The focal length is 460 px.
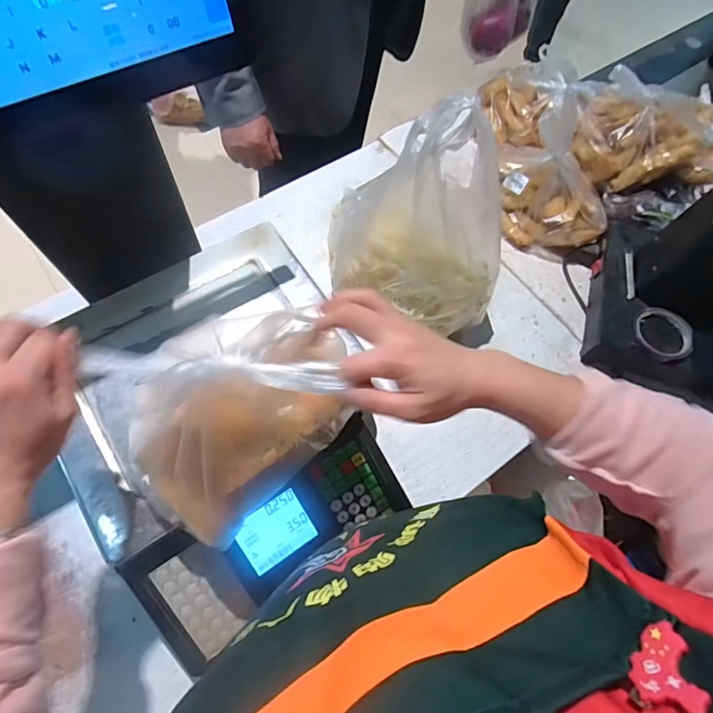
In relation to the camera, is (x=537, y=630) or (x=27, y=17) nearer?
(x=537, y=630)

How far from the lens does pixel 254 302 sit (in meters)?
0.58

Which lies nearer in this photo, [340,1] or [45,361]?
[45,361]

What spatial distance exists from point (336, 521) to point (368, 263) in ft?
1.19

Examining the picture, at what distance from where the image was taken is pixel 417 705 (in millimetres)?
198

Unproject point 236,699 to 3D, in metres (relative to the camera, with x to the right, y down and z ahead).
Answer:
(-0.068, 0.194, 0.264)

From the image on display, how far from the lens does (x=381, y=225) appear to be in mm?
672

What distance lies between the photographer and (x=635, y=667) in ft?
0.63

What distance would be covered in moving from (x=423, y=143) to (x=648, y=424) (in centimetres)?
37.0

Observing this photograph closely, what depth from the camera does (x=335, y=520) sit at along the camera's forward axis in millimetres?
560

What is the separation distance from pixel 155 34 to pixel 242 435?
33.0 centimetres

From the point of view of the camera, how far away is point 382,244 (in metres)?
0.68

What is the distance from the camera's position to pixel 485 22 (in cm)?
101.6

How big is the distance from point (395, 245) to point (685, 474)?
462mm

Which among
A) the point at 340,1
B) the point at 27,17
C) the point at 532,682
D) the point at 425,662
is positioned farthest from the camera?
the point at 340,1

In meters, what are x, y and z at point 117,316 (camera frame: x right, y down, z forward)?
(-0.290, -0.049, 0.563)

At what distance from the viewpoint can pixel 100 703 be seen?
534 mm

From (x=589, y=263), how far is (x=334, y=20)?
590 mm

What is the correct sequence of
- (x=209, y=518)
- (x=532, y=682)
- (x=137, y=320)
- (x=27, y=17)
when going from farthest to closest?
(x=137, y=320), (x=209, y=518), (x=27, y=17), (x=532, y=682)

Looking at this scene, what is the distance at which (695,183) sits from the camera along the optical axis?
0.79 meters

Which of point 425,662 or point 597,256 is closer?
point 425,662

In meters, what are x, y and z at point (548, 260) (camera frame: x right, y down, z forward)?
(0.343, -0.172, 0.832)

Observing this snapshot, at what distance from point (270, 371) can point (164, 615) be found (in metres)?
0.33
